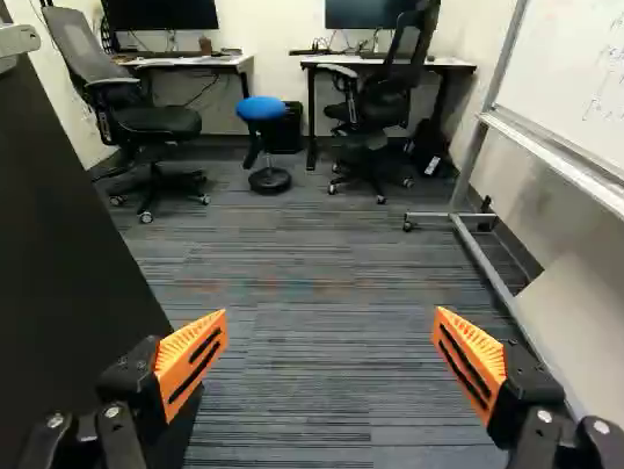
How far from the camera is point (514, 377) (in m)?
0.11

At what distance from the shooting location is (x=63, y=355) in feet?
1.45

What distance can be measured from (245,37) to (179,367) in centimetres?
284.6

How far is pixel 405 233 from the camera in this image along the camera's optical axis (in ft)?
5.59

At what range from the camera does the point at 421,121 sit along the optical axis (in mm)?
2639

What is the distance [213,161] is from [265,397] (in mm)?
2241

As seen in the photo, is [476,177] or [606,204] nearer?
[606,204]

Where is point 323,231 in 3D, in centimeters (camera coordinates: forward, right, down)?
(174.2, 6.7, -1.6)

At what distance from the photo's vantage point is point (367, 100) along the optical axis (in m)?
1.75

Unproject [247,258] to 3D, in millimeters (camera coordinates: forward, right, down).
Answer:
(1549, -359, 135)

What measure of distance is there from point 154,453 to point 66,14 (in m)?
2.06

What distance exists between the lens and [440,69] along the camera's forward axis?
204.4cm

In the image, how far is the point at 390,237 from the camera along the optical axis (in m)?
1.68

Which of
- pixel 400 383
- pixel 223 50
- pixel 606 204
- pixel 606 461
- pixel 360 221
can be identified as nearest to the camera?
pixel 606 461

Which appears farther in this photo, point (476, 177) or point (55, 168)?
point (476, 177)

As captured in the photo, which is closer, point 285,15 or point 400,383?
point 400,383

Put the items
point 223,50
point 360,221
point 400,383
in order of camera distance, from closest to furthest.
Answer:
point 400,383 → point 360,221 → point 223,50

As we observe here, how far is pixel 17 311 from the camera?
1.237 feet

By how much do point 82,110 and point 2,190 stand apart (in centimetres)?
248.3

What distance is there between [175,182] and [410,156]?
6.728ft

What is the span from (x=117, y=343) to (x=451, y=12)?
2.97 meters

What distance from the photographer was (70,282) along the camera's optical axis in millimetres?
466

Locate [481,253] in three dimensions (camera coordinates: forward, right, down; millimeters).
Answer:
(1354, 853, 97)
